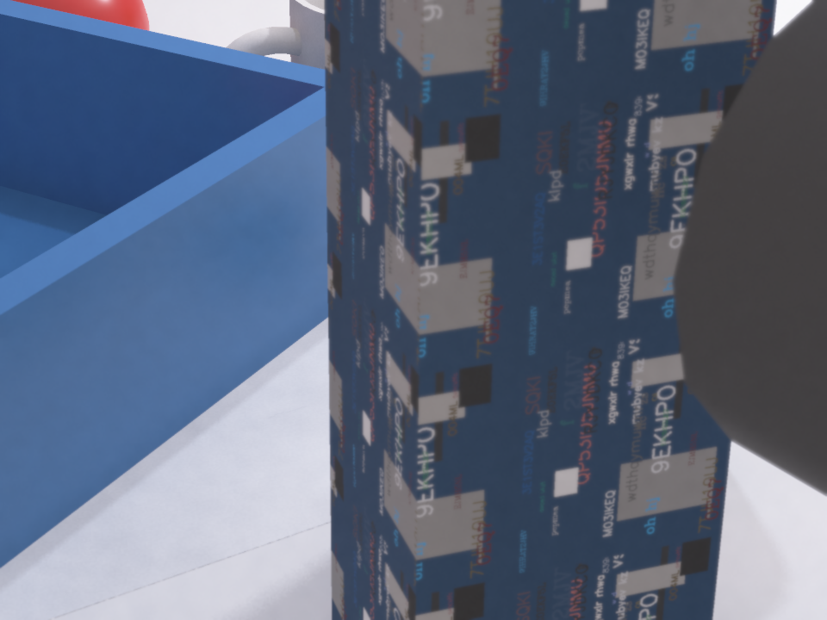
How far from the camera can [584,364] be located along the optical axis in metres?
0.41

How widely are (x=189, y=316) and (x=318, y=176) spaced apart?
76mm

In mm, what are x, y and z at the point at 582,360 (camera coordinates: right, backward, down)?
(36, -413, 11)

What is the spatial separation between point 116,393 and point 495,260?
199 mm

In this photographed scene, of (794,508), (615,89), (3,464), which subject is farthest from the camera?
(794,508)

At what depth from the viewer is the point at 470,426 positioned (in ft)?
1.35

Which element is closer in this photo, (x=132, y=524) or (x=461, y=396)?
(x=461, y=396)

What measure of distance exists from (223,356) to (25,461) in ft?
0.31

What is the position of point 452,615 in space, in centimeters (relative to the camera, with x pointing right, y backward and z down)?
(0.9, -43.3, 6.9)

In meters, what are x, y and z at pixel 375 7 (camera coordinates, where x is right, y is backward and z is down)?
(-0.008, -0.392, -0.062)

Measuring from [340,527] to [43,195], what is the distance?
30.0cm

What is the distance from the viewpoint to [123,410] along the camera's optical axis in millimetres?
565

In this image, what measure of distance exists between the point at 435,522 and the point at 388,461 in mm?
20

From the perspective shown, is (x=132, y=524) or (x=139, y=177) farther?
(x=139, y=177)

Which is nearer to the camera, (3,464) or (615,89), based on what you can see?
(615,89)

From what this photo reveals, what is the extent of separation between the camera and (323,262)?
0.65m

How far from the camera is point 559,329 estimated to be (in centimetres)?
40.7

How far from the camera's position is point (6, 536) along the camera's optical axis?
1.736 feet

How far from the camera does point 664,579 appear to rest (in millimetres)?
450

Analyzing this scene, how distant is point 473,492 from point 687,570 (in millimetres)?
64

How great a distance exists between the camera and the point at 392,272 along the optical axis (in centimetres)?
40.8

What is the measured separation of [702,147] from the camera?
1.306ft

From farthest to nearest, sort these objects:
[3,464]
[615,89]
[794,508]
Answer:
1. [794,508]
2. [3,464]
3. [615,89]
